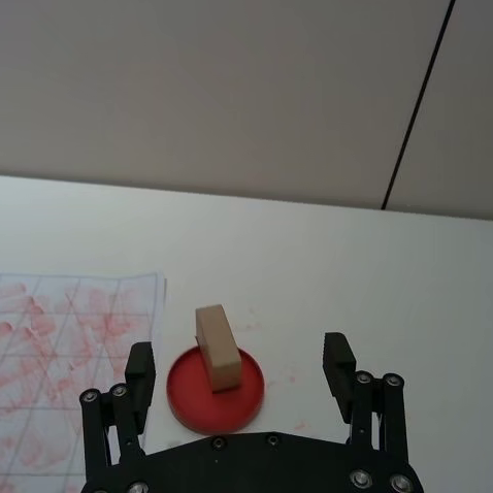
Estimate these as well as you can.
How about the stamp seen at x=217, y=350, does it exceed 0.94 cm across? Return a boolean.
True

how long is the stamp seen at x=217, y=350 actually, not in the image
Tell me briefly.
About 5.4 cm.

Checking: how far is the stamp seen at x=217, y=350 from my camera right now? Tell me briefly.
It's roughly 24.6 cm from the lens.

